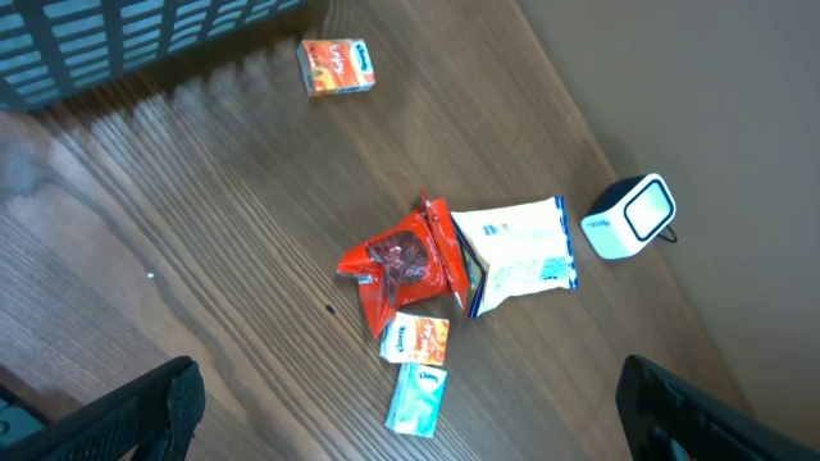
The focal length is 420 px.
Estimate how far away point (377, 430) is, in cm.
45.0
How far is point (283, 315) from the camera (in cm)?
41.1
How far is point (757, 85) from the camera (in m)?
0.53
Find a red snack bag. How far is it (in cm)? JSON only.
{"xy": [405, 264], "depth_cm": 43.4}
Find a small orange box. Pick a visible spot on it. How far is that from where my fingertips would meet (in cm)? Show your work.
Where the fingertips would meet: at (406, 378), depth ≈ 9.5 cm
Small orange box: at (335, 59), depth ≈ 43.5 cm
Ahead = object depth - fingertip depth = 43.5 - 9.5 = 34.0 cm
Right of the fingertips ≈ -7.8 cm
Down from the fingertips ≈ -21.4 cm
Distance = √(ahead² + right² + down²) = √(34.0² + (-7.8)² + (-21.4)²) = 40.9 cm
